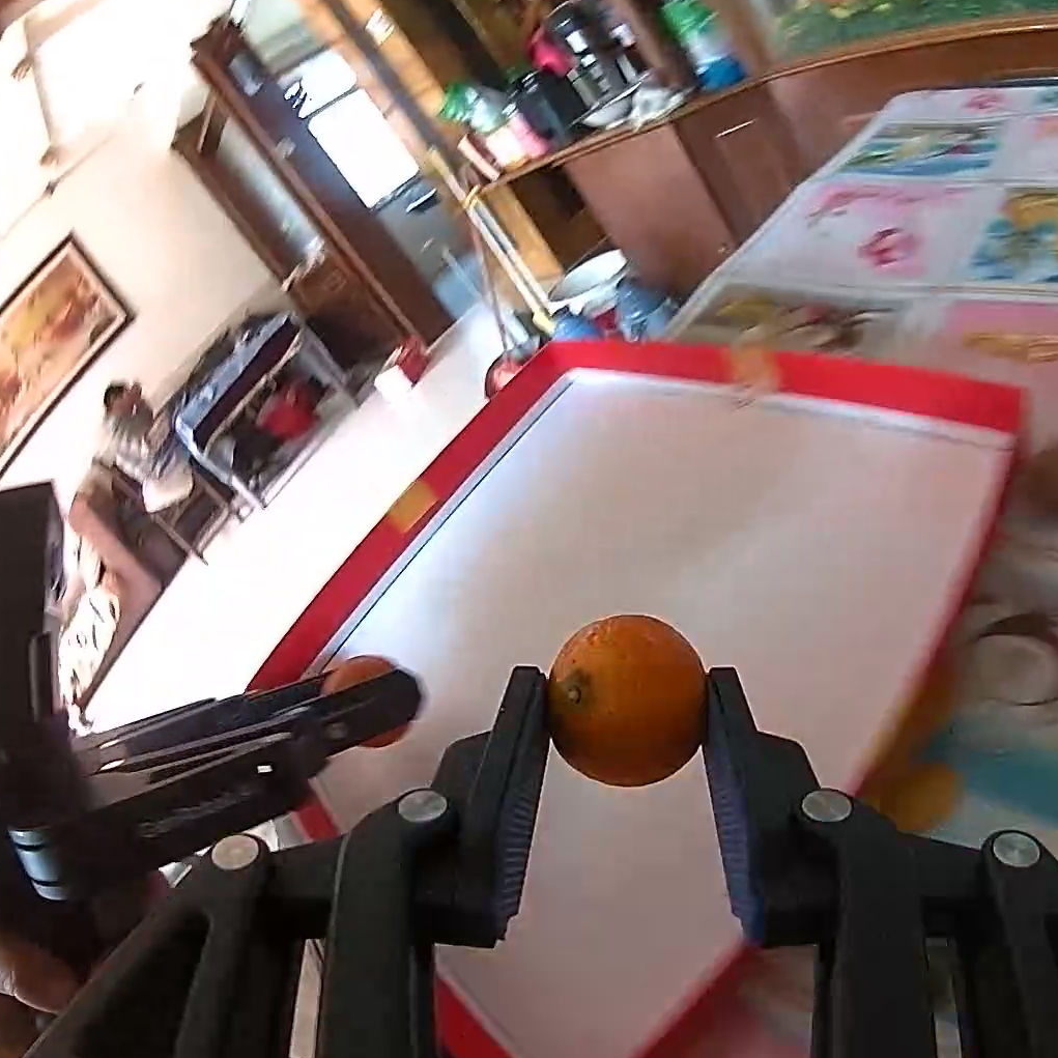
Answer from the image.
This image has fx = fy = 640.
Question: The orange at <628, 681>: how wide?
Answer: ~0.027 metres.

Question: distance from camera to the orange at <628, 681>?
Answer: ~0.103 metres.

